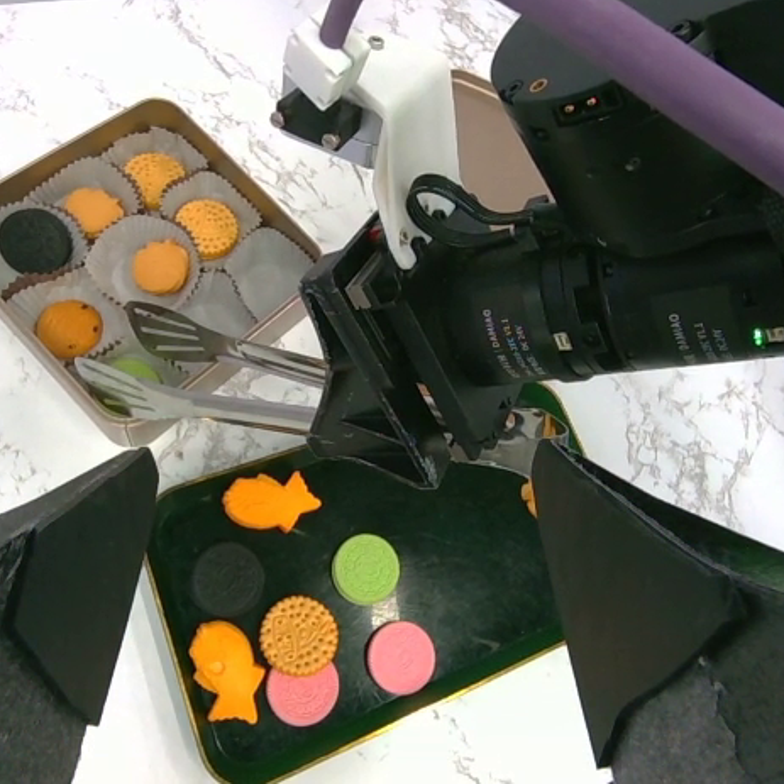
**Ignoring left-right and up-down, how far ahead of the fingers along the gripper's axis is the orange biscuit seen at column 212, row 226?
Options: 32.3 cm | 20.0 cm | 12.4 cm | 7.6 cm**
32.3 cm

**whats the distance to the black disc seen at column 227, row 576 from the gripper fingers
Options: 13.8 cm | 29.2 cm | 20.1 cm**
29.2 cm

**how much to nudge the hand left or right for the dark green tray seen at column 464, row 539
Options: right by 8.4 cm | left by 8.4 cm**
right by 8.4 cm

**Which side of the fingers is the orange biscuit seen at column 212, row 226 on, and how far over?
Options: left by 9.9 cm | right by 9.9 cm**
left by 9.9 cm

